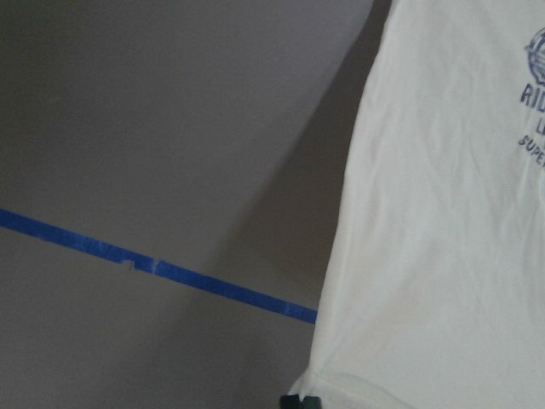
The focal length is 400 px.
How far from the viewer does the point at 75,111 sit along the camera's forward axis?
0.792 feet

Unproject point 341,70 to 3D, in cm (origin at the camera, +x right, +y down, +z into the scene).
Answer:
(4.8, -9.6, 27.9)

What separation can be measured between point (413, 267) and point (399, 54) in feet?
0.51

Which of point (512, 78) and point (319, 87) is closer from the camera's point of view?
point (319, 87)

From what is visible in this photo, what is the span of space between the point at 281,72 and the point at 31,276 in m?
0.21

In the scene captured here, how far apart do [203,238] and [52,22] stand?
159 millimetres

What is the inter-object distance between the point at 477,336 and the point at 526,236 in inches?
3.60

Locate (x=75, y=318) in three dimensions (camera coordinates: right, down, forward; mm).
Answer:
(-125, 70, 249)

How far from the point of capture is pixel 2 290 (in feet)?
0.78

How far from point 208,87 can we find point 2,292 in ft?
0.59

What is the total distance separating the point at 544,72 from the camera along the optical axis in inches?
12.46

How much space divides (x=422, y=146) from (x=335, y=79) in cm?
8.5

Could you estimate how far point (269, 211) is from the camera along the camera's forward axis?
0.28 meters

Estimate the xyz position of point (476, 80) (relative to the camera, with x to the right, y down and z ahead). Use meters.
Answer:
(0.160, -0.100, 0.311)

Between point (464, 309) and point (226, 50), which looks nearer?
point (226, 50)

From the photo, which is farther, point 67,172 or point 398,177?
point 398,177

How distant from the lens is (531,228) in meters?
0.32

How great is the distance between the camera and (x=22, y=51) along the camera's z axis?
0.758 feet

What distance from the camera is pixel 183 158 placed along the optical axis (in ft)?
0.86

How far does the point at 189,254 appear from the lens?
0.27m

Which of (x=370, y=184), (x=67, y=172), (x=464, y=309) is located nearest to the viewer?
(x=67, y=172)

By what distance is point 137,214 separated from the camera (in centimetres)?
25.9

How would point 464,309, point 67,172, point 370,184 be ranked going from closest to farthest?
point 67,172 → point 370,184 → point 464,309
